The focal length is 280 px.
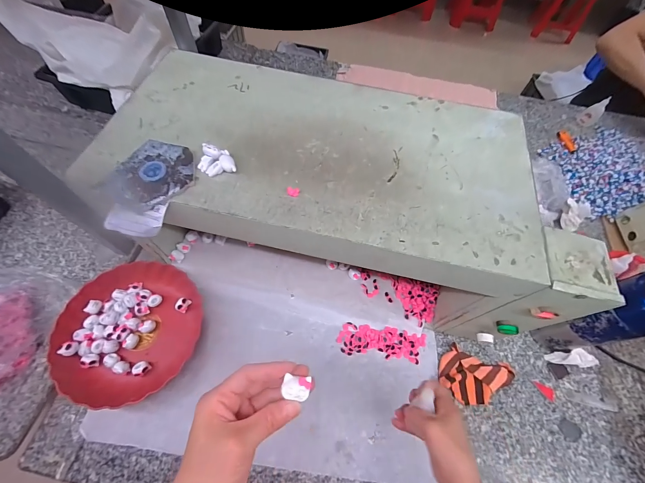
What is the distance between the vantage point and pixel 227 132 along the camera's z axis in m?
0.39

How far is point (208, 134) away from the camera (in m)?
0.38

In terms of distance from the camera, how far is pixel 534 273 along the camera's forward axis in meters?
0.32

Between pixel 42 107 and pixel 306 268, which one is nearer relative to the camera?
pixel 306 268

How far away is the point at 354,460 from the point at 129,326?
0.46 metres

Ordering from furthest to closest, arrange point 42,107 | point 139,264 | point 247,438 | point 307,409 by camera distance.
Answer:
point 42,107, point 139,264, point 307,409, point 247,438

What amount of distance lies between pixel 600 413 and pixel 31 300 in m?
1.06

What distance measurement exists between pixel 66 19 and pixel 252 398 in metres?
0.98

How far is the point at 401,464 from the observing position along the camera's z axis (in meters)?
0.46

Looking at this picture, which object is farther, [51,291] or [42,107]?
[42,107]

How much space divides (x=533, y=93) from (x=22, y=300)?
2668mm

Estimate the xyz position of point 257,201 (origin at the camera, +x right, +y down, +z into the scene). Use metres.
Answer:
(-0.079, -0.049, 0.341)

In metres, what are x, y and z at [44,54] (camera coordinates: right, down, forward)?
(-0.658, -0.442, 0.664)

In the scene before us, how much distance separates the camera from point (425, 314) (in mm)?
559

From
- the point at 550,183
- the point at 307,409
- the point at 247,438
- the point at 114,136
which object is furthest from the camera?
the point at 550,183

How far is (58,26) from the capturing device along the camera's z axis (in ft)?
2.20

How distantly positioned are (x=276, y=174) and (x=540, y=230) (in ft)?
1.09

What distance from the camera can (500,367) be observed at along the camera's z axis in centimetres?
51.9

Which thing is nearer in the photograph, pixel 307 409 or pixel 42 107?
pixel 307 409

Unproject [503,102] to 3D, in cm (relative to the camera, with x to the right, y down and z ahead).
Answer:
(60.3, -46.4, 93.4)

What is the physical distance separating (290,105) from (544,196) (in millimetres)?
675

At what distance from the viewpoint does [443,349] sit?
0.55 m

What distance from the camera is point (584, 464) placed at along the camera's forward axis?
47.7cm
